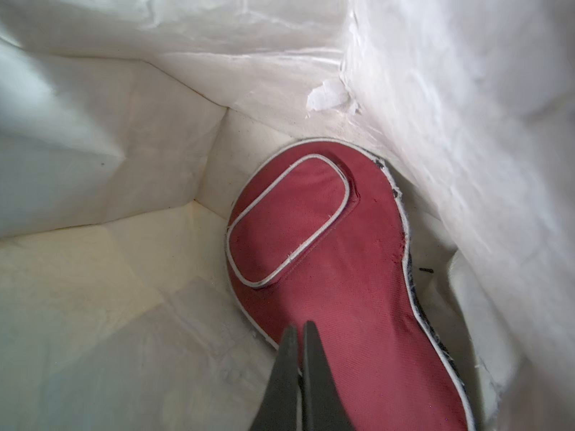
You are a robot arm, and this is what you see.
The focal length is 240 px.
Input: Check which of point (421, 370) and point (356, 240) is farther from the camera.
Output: point (356, 240)
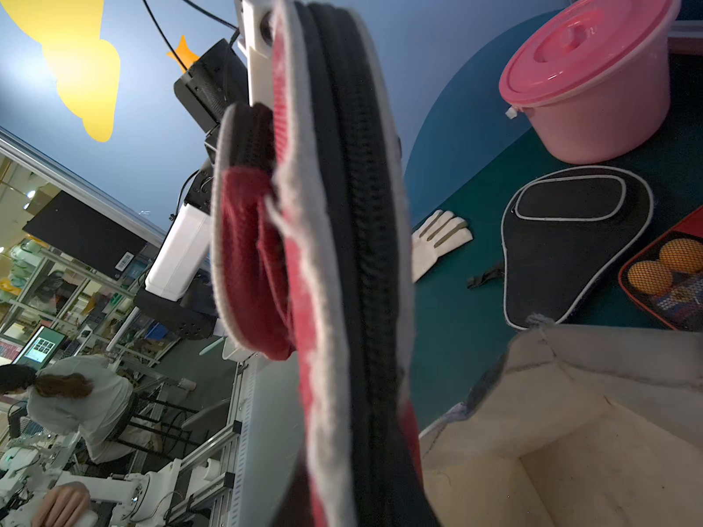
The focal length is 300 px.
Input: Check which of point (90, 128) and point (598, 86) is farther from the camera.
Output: point (90, 128)
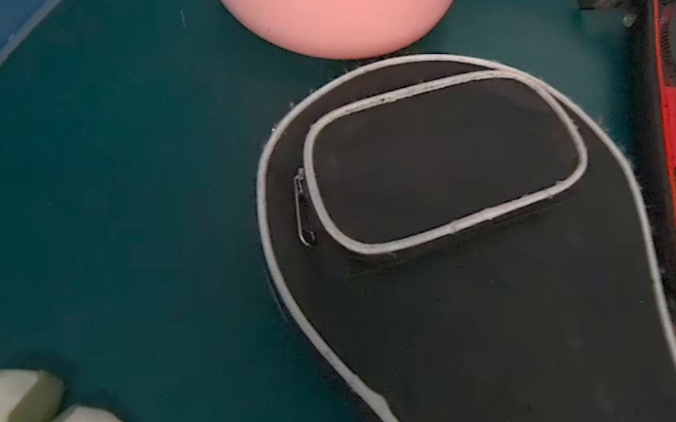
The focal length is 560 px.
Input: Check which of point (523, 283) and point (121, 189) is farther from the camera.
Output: point (121, 189)
